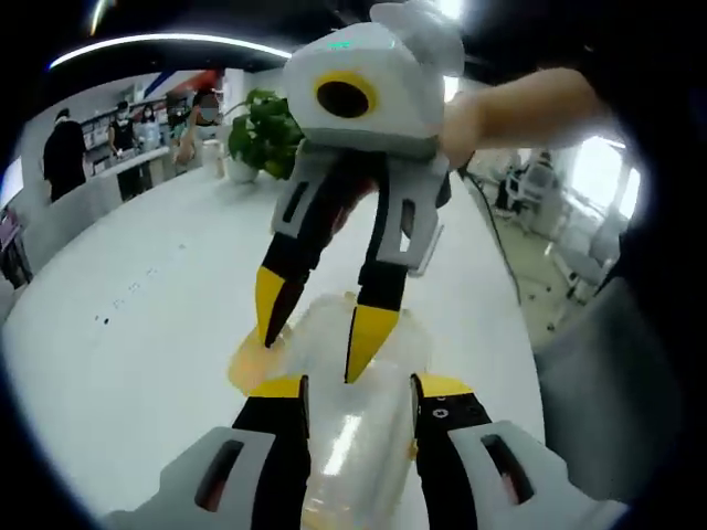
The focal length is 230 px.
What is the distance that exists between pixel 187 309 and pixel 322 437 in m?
0.231

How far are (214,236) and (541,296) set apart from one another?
2.269 metres

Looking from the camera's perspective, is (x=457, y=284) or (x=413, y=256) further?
(x=457, y=284)

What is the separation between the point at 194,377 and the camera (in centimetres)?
17.7

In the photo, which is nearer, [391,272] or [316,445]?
[391,272]

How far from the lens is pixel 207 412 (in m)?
0.152

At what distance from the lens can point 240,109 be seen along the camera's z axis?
470mm

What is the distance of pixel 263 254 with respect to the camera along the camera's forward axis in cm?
36.1

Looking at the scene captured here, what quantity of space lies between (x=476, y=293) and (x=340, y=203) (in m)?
0.295

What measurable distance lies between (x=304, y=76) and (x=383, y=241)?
0.088 meters

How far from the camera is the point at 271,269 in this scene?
0.425 ft

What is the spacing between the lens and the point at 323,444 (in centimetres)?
15.5

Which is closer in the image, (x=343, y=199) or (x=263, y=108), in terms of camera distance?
(x=343, y=199)

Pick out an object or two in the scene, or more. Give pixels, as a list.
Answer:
- yellow latch (245, 364)
- white counter (155, 320)
- clear container (354, 420)

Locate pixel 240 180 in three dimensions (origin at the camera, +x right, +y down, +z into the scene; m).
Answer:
(-0.376, -0.267, 0.633)

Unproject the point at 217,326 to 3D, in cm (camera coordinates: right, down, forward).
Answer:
(-17.1, 7.3, 23.6)

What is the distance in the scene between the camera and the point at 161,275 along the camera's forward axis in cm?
28.3

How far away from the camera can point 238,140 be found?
0.480m
